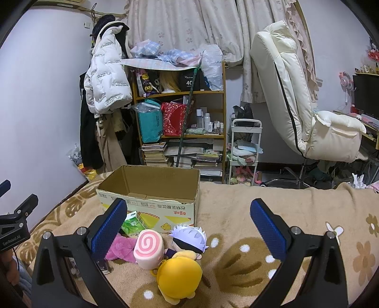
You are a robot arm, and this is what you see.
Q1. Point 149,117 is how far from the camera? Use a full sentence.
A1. From the viewpoint of this photo, point 149,117 is 100.3 centimeters away.

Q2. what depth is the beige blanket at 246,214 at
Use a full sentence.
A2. The camera sees the beige blanket at 246,214 at a depth of 36.7 centimeters.

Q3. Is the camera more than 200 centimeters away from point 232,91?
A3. No.

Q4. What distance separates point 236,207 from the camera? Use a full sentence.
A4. Point 236,207 lies at roughly 39.9 centimeters from the camera.

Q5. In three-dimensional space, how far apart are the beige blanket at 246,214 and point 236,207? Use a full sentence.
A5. The distance from the beige blanket at 246,214 to point 236,207 is 3.9 centimeters.

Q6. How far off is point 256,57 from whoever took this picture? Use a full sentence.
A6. The estimated depth of point 256,57 from the camera is 73.7 centimeters.

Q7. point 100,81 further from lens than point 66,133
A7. No.

